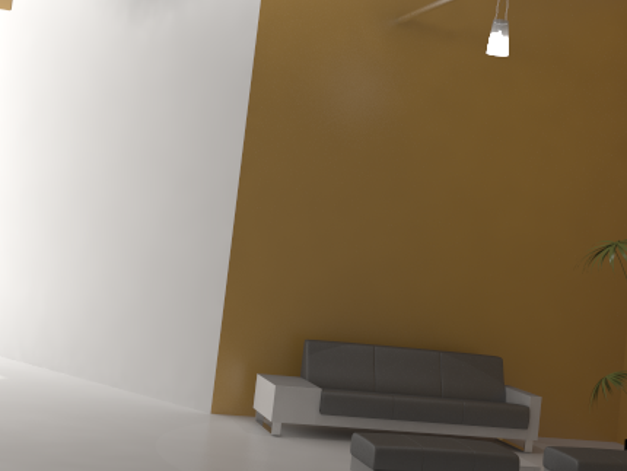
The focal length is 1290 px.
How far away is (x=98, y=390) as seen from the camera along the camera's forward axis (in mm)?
12543

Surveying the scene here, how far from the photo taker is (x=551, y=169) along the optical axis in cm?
1253

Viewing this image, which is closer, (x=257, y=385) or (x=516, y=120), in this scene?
(x=257, y=385)

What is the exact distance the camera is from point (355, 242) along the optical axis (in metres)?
12.1

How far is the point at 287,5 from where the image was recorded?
38.9 feet

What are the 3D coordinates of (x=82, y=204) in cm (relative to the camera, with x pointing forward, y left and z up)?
(1351, 238, 33)

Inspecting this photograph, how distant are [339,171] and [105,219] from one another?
2.65 m

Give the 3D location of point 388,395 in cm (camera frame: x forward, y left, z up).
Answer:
(1108, -64, -135)

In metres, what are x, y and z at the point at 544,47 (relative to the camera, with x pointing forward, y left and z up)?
(12.48, -2.26, 1.84)

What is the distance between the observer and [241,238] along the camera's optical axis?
11810 millimetres

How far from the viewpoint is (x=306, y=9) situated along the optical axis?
11887 millimetres

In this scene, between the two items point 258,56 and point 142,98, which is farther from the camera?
point 142,98

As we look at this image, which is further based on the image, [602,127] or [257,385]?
[602,127]

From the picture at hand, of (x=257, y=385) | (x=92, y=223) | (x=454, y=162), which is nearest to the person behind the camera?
(x=257, y=385)

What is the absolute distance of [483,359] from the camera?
12016 millimetres

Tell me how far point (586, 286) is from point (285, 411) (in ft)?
11.6

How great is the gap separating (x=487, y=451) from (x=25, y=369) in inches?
251

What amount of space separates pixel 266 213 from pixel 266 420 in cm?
185

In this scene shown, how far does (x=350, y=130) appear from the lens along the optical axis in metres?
12.0

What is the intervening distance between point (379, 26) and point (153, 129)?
2.48 meters

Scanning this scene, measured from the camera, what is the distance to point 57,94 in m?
14.0

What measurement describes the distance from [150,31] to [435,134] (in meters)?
3.08

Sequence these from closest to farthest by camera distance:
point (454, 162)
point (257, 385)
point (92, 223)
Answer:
point (257, 385)
point (454, 162)
point (92, 223)
